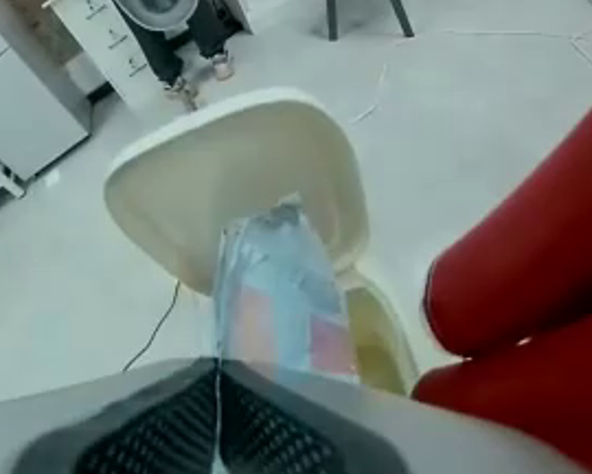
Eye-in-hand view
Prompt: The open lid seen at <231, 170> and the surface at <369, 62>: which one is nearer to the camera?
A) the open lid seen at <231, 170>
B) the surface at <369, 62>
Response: A) the open lid seen at <231, 170>

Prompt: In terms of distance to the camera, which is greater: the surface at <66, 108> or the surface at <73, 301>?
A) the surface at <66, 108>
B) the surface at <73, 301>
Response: A) the surface at <66, 108>

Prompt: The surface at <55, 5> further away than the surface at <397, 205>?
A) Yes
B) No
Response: A) Yes

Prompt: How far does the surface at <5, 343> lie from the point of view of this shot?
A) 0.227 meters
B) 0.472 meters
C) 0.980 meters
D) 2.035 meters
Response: C) 0.980 meters

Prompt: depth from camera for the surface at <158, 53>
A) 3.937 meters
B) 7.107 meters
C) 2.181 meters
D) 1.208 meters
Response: D) 1.208 meters

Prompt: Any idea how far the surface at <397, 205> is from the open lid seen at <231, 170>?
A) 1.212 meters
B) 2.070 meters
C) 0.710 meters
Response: C) 0.710 meters

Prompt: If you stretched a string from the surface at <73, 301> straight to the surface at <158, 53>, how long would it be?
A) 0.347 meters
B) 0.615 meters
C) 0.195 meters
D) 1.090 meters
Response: D) 1.090 meters

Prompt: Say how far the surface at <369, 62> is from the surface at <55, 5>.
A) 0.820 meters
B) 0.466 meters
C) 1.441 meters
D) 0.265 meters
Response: C) 1.441 meters

